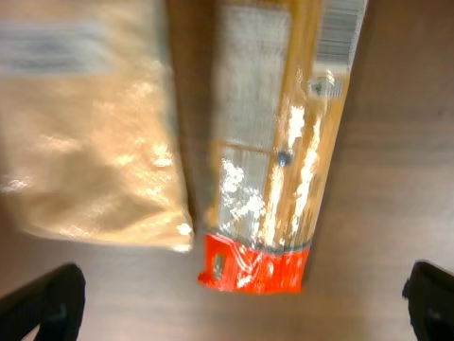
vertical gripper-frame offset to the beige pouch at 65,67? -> up 4.3 cm
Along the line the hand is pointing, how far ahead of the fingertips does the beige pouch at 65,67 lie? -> approximately 15.5 cm
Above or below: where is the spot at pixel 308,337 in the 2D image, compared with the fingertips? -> below
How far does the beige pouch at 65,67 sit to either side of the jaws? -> left 13.5 cm
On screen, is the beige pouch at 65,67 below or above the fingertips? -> above
